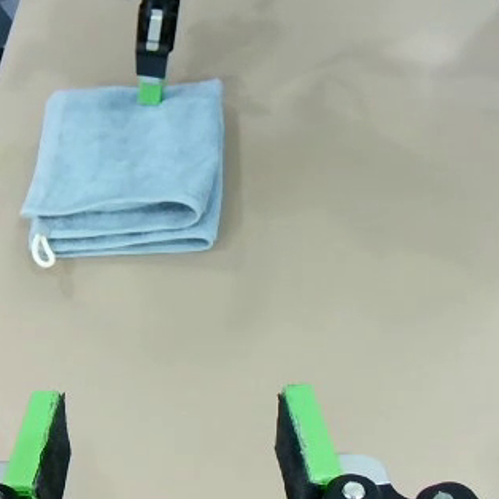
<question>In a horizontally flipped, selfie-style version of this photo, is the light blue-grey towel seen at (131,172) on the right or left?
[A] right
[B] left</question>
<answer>[A]</answer>
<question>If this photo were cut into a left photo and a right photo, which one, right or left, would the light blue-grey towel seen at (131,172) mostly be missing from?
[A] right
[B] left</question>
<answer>[A]</answer>
